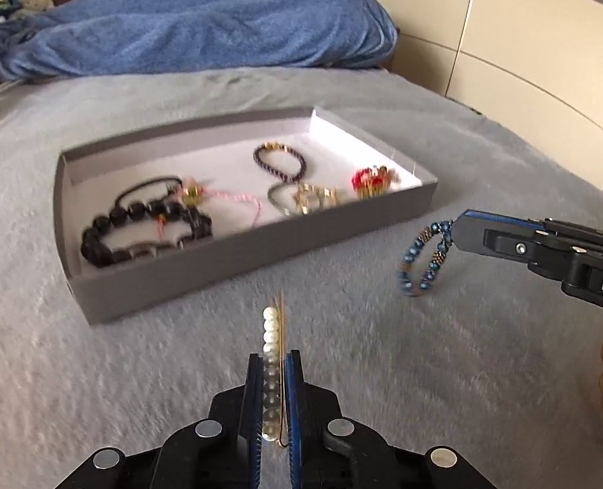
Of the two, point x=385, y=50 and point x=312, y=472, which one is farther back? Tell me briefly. Point x=385, y=50.
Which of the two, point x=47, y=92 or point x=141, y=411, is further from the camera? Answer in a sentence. It's point x=47, y=92.
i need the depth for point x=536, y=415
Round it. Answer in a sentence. Its depth is about 6 inches.
